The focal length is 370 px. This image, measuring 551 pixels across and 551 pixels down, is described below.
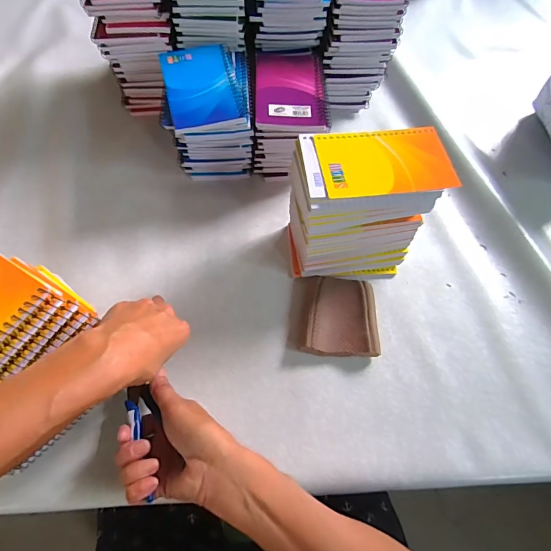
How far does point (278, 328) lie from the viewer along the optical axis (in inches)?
16.85

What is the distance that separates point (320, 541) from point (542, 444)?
25.9 centimetres

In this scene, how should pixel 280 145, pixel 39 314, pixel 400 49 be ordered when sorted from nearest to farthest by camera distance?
pixel 39 314 → pixel 280 145 → pixel 400 49

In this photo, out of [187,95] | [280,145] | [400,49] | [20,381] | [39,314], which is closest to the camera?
[20,381]

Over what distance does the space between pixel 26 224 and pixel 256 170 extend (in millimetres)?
309

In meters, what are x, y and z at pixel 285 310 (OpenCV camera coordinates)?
(0.012, 0.041, 0.437)

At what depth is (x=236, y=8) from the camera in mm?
438

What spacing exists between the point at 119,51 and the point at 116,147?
125 mm

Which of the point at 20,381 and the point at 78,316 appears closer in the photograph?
the point at 20,381

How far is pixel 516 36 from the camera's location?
2.155 ft

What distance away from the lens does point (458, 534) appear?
3.580 ft

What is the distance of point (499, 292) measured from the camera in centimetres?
46.1

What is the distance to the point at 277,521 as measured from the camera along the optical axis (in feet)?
0.969

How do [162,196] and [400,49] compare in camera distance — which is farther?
[400,49]

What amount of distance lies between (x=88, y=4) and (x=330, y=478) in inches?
23.28

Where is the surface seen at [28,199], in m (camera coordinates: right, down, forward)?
(-0.329, -0.102, 0.483)

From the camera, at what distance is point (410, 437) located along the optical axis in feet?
1.249

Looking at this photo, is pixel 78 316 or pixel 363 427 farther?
pixel 363 427

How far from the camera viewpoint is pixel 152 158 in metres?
0.517

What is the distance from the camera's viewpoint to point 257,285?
1.484 ft

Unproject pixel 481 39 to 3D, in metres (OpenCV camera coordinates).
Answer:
(0.395, -0.452, 0.684)

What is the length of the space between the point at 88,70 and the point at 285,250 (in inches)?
18.90

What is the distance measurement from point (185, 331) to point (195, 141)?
0.771ft
